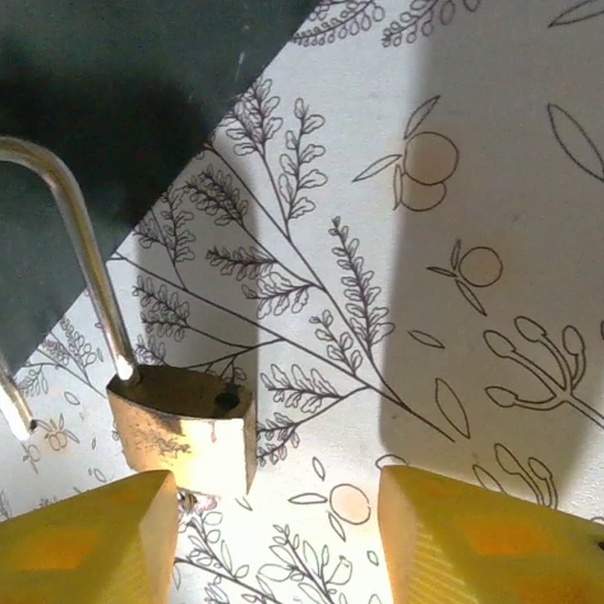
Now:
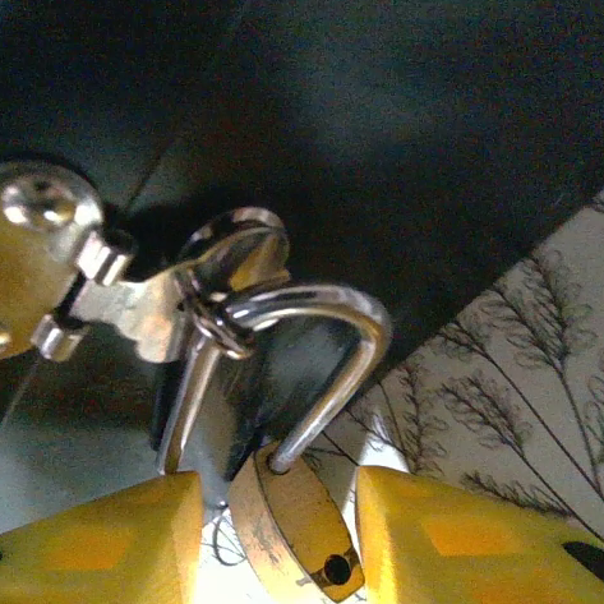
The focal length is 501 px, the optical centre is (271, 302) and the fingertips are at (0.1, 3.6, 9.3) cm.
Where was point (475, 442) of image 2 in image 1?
[212, 223]
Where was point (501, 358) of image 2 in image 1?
[224, 151]
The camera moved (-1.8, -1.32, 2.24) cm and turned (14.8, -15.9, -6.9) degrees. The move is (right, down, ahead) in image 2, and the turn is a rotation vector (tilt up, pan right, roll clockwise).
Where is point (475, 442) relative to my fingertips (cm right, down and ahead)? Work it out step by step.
In image 1: (212, 223)
Lens distortion: small
Without the rotation = (212, 223) rotated by (-14.8, 15.9, 6.9) degrees = (354, 356)
Parallax in x = 354 - 475 = -121 px
Pixels from centre = 354 - 271 = 83 px
Depth = (focal length · move right - pixels from centre · move ahead) / parallax = (501 · (-1.8) - 83 · 2.24) / (-121) = (-901.8 - 185.92) / (-121) = -1087.72 / (-121) = 9.0 cm
Right of the camera = (x - centre x) · depth / focal length = (475 - 271) · 9.0 / 501 = 3.7 cm
Down from the camera = (y - centre y) · depth / focal length = (442 - 302) · 9.0 / 501 = 2.5 cm
Offset = (right, down, depth) - fingertips = (3.7, 2.5, 9.0) - (0.1, 3.6, 9.3) = (3.6, -1.1, -0.3) cm
Would the fingertips close on that exact spot? maybe
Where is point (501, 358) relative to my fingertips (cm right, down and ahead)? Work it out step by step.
In image 1: (224, 151)
Lens distortion: small
Without the rotation = (224, 151) rotated by (-14.8, 15.9, 6.9) degrees = (374, 288)
Parallax in x = 374 - 501 = -127 px
Pixels from centre = 374 - 271 = 103 px
Depth = (focal length · move right - pixels from centre · move ahead) / parallax = (501 · (-1.8) - 103 · 2.24) / (-127) = (-901.8 - 230.72) / (-127) = -1132.52 / (-127) = 8.9 cm
Right of the camera = (x - centre x) · depth / focal length = (501 - 271) · 8.9 / 501 = 4.1 cm
Down from the camera = (y - centre y) · depth / focal length = (358 - 302) · 8.9 / 501 = 1.0 cm
Offset = (right, down, depth) - fingertips = (4.1, 1.0, 8.9) - (0.1, 3.6, 9.3) = (4.0, -2.6, -0.4) cm
Would the fingertips close on that exact spot? no
